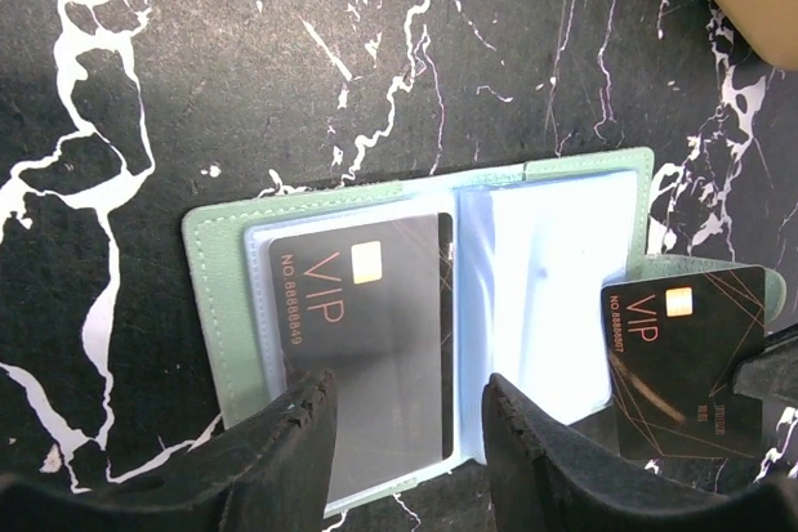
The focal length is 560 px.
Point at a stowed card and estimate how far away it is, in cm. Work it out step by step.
Location: (681, 321)
Endpoints: (609, 365), (737, 362)
Apparent span = √((737 − 609)² + (365 − 362)²) = 128 px
Real span ≈ 4.5 cm
Distance from the camera = focal length × real span / apparent span = 560 × 4.5 / 128 = 19.7 cm
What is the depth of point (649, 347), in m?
0.21
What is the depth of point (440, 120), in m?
0.16
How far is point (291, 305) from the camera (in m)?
0.15
